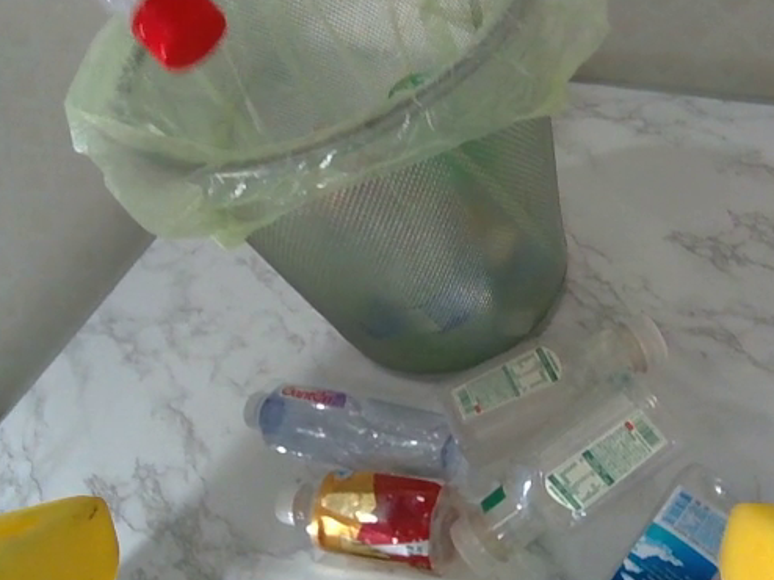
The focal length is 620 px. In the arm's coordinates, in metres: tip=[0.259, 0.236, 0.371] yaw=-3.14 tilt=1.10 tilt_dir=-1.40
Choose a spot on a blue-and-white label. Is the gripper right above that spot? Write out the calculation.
Blue-and-white label: at (671, 565)
Going straight down, the gripper lands: below the picture
Offset right in the picture: about 0.051 m
Offset up in the picture: about 0.059 m
Picture right, in the arm's axes = (cos(yaw), sin(yaw)) = (cos(-3.14), sin(-3.14)) = (-1.000, -0.002)
Picture up, in the arm's axes = (-sin(yaw), cos(yaw)) = (0.002, -1.000)
Move = offset right * picture right + offset up * picture up = 0.051 * (-1.000, -0.002) + 0.059 * (0.002, -1.000) = (-0.051, -0.059) m
New position = tip + move = (0.259, 0.236) + (-0.051, -0.059) = (0.208, 0.177) m
Distance to move = sqrt((-0.051)^2 + (-0.059)^2) = 0.078 m
Lined up (within 0.02 m)? 0.078 >= 0.02, so no
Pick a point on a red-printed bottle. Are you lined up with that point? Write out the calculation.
Red-printed bottle: at (378, 516)
Going straight down, the gripper lands: below the picture
Offset right in the picture: about -0.124 m
Offset up in the picture: about 0.099 m
Picture right, in the arm's axes = (cos(yaw), sin(yaw)) = (cos(-3.14), sin(-3.14)) = (-1.000, -0.002)
Picture up, in the arm's axes = (-sin(yaw), cos(yaw)) = (0.002, -1.000)
Move = offset right * picture right + offset up * picture up = -0.124 * (-1.000, -0.002) + 0.099 * (0.002, -1.000) = (0.124, -0.099) m
New position = tip + move = (0.259, 0.236) + (0.124, -0.099) = (0.383, 0.137) m
Distance to move = sqrt(0.124^2 + (-0.099)^2) = 0.159 m
Lined up (within 0.02 m)? 0.159 >= 0.02, so no
